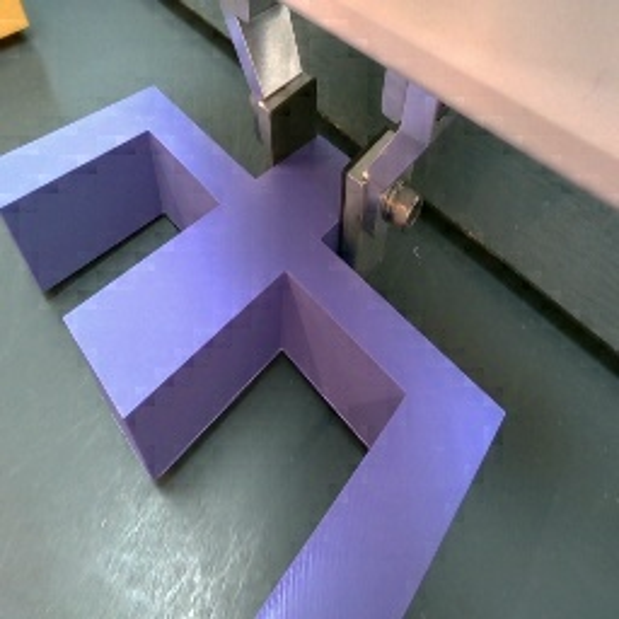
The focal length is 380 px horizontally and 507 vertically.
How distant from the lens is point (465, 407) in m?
0.096

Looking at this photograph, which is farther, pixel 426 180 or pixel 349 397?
pixel 426 180

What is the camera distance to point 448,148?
16.4cm

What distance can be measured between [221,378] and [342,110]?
12.3 centimetres

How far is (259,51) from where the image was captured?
126 mm

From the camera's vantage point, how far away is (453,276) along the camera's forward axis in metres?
0.160

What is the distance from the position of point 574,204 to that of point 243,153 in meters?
0.142

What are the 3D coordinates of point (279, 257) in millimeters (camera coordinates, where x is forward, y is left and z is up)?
(116, 7, 12)

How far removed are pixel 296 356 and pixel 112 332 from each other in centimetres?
5.7

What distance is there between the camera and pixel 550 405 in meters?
0.135

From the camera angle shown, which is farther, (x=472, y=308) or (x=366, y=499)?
(x=472, y=308)

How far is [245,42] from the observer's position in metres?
0.123

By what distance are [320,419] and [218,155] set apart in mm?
80

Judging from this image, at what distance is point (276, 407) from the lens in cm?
12.7

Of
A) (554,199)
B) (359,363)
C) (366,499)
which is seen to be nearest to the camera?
(366,499)

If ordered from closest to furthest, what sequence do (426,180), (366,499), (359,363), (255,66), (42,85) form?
(366,499), (359,363), (255,66), (426,180), (42,85)

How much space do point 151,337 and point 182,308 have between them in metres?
0.010

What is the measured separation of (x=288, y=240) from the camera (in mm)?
120

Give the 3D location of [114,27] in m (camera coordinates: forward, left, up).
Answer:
(0.230, 0.116, 0.130)

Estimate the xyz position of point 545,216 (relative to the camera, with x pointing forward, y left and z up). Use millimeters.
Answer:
(148, -96, 28)

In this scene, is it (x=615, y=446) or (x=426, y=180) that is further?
(x=426, y=180)

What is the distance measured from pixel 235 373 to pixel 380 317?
1.82 inches

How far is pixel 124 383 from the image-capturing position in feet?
0.306
